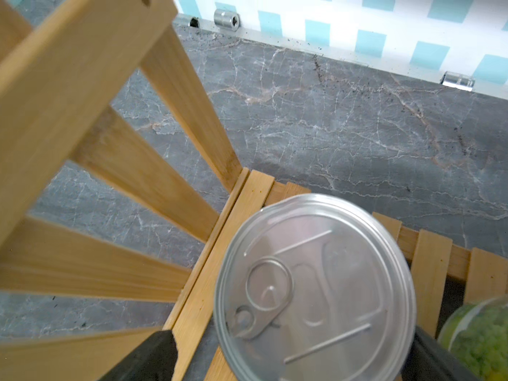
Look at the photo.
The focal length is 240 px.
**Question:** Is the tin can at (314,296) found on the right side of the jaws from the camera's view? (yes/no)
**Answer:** yes

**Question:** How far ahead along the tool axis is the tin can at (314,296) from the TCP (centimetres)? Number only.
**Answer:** 0.8

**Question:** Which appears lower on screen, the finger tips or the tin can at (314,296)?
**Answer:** the finger tips

